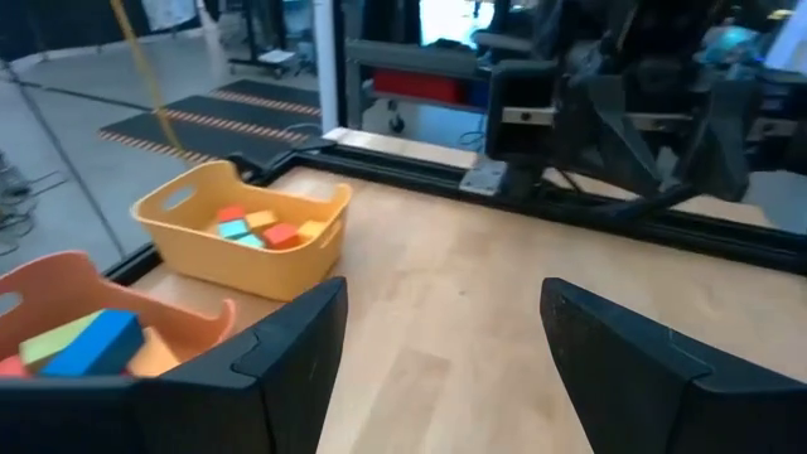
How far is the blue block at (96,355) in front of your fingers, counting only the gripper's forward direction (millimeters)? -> About 143 millimeters along the axis.
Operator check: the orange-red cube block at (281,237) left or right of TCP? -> Confirmed: left.
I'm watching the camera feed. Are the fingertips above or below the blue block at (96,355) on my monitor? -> In the photo, the fingertips are above the blue block at (96,355).
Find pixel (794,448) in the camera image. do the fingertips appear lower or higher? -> The fingertips are higher in the camera image.
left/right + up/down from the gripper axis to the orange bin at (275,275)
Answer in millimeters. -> You'd move 137 millimeters left and 117 millimeters down.
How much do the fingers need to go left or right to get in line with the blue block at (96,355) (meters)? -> 0.232 meters left, roughly.
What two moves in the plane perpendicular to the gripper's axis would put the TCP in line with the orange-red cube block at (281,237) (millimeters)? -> Shift 154 millimeters left and 110 millimeters down.
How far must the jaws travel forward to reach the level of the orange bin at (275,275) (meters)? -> 0.255 meters ahead.
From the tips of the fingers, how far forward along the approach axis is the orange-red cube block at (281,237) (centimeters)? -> 33.7 centimeters along the approach axis.
